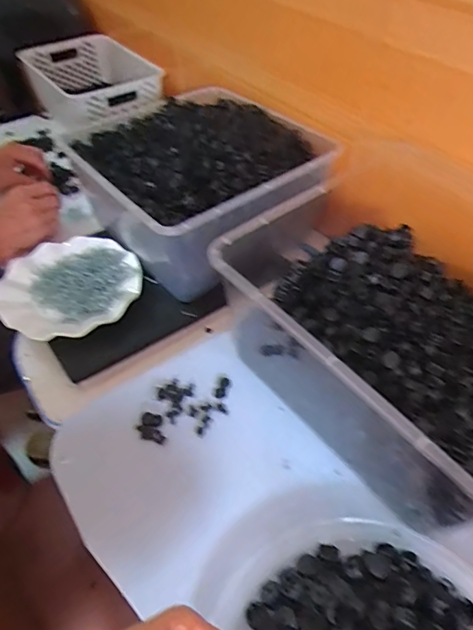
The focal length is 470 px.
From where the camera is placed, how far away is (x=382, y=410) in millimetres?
313

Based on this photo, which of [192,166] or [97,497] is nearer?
[97,497]

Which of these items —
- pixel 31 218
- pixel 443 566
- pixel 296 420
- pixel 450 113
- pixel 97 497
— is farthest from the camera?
pixel 31 218

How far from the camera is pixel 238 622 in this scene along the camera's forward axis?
1.132ft

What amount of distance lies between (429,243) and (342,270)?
0.569ft

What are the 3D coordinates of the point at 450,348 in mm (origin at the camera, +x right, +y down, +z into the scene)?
(205, 32, 454)

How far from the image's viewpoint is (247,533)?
38.7cm

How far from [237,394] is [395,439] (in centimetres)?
17.1

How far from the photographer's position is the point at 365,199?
0.648m

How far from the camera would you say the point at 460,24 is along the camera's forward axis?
0.455 metres

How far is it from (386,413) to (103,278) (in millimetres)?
442

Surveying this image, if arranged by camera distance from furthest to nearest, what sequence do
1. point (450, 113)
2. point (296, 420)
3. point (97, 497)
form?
point (450, 113), point (296, 420), point (97, 497)

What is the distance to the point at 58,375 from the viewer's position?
56.0 cm

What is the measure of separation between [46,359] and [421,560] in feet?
1.444

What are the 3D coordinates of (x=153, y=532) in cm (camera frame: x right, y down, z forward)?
(-6.9, 18.1, 39.3)

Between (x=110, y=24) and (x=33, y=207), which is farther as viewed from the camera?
(x=110, y=24)

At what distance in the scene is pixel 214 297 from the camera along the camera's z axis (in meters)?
0.631

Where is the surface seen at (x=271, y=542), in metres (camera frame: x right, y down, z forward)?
(0.028, 0.182, 0.378)

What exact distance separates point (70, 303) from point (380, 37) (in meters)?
0.481

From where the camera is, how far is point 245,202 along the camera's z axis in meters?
0.550

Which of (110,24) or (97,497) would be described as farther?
(110,24)

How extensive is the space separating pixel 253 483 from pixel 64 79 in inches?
41.91

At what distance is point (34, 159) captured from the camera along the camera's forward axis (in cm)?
86.5
